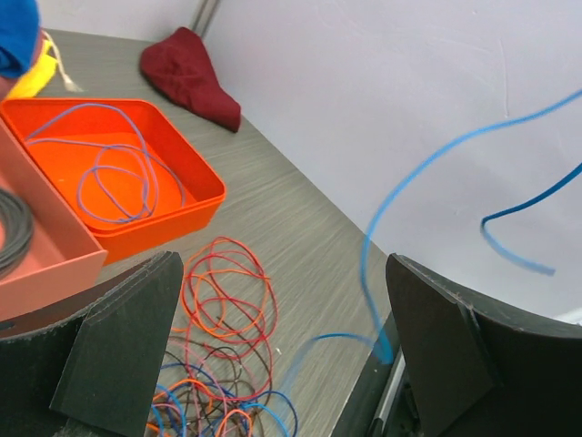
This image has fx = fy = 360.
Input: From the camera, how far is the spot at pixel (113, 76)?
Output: 57.5 cm
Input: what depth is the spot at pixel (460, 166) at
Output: 60.6 cm
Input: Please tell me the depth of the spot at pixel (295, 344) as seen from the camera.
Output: 42.0 cm
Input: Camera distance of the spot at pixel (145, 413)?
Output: 11.2 cm
